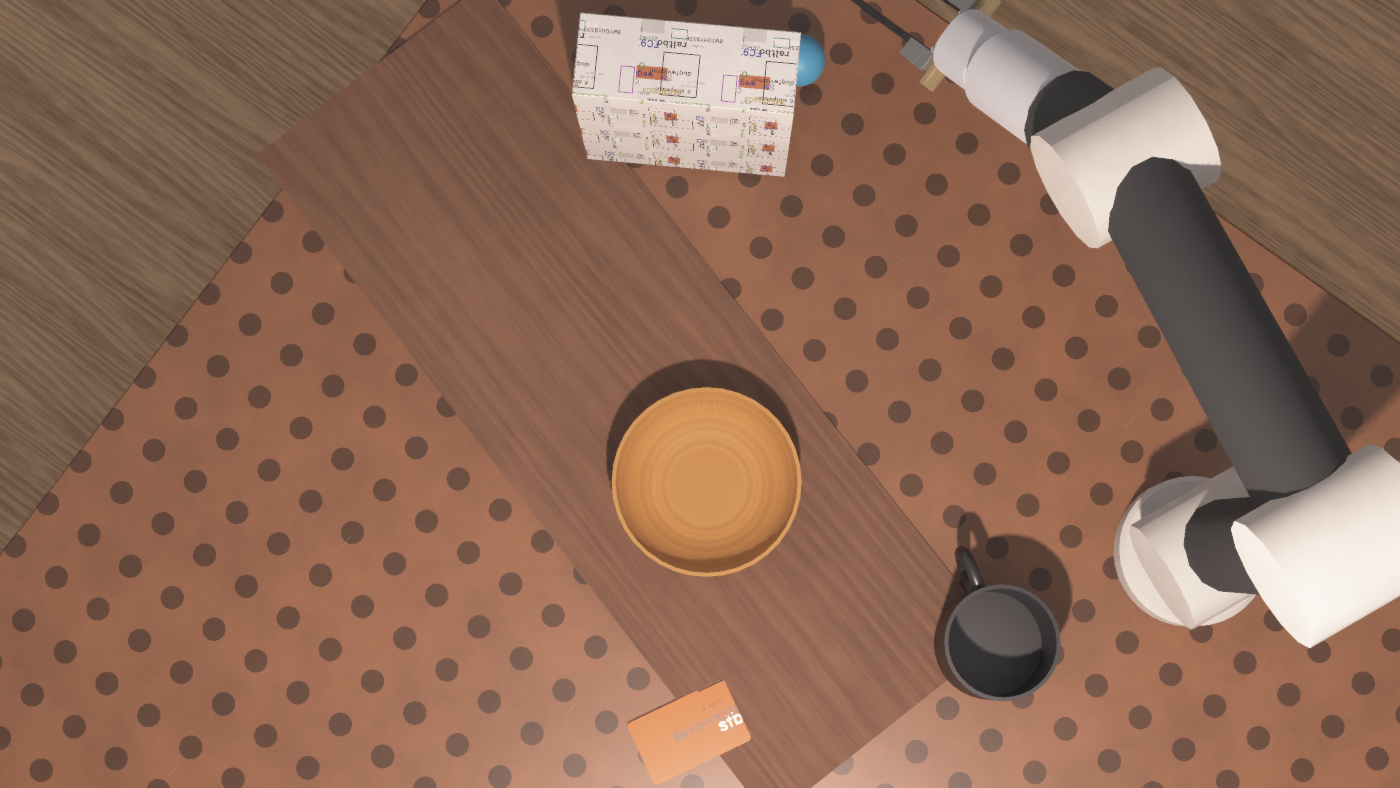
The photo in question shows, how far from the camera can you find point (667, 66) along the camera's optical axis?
1.700m

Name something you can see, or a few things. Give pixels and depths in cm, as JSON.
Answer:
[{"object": "bowl", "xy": [706, 482], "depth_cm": 187.8}, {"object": "box", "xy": [685, 93], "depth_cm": 169.8}]

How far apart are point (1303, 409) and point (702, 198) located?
0.610m

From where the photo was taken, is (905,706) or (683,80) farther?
(905,706)

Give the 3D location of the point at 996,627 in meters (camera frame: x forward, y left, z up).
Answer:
(1.863, -0.239, -0.188)

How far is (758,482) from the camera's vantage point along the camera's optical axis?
1877mm

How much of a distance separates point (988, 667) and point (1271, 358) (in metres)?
0.463

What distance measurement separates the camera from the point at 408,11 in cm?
279.2

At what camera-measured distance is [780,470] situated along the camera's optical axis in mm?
1864

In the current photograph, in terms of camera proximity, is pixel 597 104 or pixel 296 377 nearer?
pixel 597 104

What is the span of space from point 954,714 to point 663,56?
57.9 cm

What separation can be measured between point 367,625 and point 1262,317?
0.770 m

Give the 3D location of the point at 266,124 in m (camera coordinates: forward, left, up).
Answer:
(2.777, 0.520, 0.323)

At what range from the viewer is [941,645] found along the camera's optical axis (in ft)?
5.919

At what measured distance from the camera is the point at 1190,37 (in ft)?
9.131

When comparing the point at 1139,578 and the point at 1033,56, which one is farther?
the point at 1139,578

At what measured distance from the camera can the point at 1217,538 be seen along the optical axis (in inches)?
63.93

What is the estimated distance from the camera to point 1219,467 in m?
1.884
